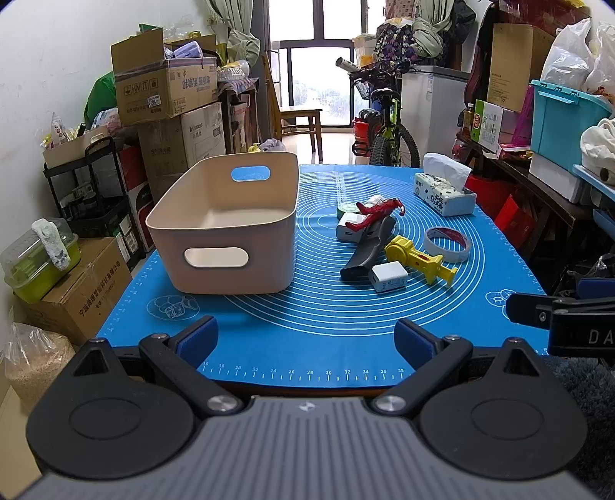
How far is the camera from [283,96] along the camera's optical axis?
302.2 cm

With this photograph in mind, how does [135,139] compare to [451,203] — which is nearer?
[451,203]

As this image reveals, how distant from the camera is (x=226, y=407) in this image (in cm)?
5.7

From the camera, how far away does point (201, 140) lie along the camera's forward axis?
1.15 metres

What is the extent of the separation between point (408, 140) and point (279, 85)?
1.91 meters

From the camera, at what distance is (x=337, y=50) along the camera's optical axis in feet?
8.96

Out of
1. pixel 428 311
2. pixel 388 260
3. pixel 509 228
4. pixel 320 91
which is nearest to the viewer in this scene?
pixel 428 311

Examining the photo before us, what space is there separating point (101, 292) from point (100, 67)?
126.6cm

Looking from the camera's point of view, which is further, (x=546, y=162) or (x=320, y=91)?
(x=320, y=91)

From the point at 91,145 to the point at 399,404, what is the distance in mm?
1195

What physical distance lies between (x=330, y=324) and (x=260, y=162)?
36.7 cm

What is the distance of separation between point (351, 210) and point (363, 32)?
10.517 ft

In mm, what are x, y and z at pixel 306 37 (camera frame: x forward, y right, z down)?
(2617, -37, -2453)

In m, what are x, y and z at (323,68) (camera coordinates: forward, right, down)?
(2.863, 0.164, -2.153)

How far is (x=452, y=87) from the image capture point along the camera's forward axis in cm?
131.9

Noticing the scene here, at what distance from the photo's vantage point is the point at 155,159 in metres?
1.08

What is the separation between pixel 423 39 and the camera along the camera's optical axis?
1535mm

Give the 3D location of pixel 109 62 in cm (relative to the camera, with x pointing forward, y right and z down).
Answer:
(108.5, -116.6, -111.1)

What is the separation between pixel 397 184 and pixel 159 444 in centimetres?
74.5

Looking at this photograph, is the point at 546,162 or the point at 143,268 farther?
the point at 546,162

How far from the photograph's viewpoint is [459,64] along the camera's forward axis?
1.74 metres

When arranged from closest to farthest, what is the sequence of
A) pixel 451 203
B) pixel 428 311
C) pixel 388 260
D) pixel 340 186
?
pixel 428 311, pixel 388 260, pixel 451 203, pixel 340 186

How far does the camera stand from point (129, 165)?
104.6 centimetres
